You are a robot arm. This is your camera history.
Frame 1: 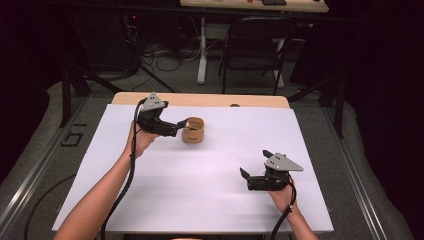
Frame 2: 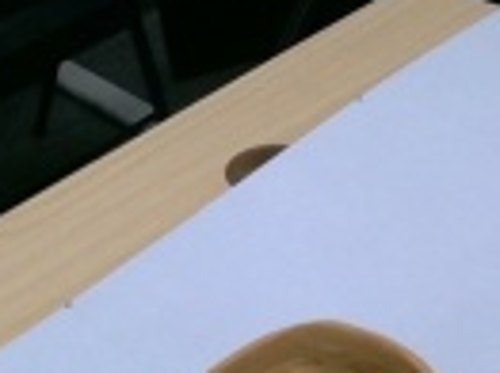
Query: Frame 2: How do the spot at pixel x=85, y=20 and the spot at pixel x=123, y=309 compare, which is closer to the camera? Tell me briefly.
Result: Should be the spot at pixel x=123, y=309.
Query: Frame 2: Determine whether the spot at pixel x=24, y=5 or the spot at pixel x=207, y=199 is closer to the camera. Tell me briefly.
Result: The spot at pixel x=207, y=199 is closer to the camera.
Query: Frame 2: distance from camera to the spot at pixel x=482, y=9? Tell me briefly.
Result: 60 cm, roughly.
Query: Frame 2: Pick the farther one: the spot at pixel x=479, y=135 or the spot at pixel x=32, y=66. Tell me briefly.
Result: The spot at pixel x=32, y=66 is farther.
